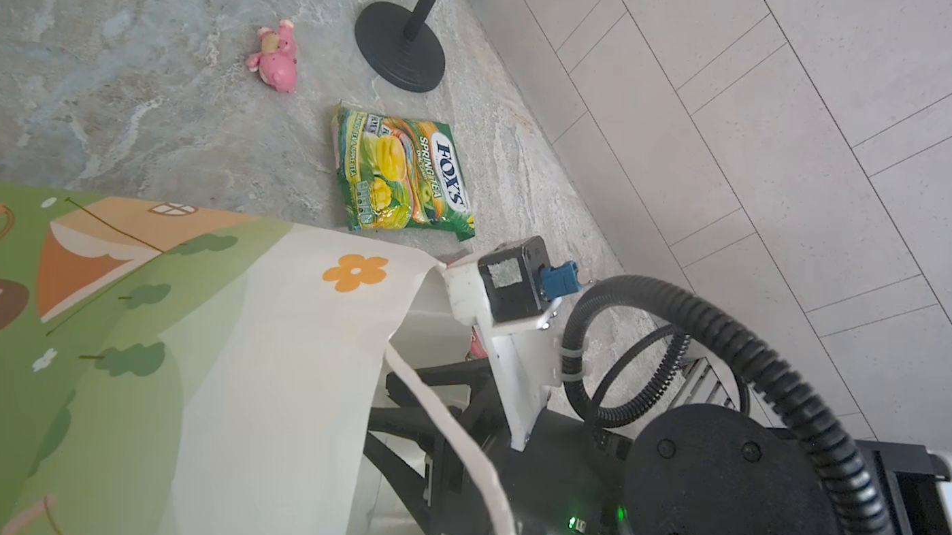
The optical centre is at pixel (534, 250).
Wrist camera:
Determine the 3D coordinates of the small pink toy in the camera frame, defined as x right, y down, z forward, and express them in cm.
(-23.3, -20.0, 44.1)

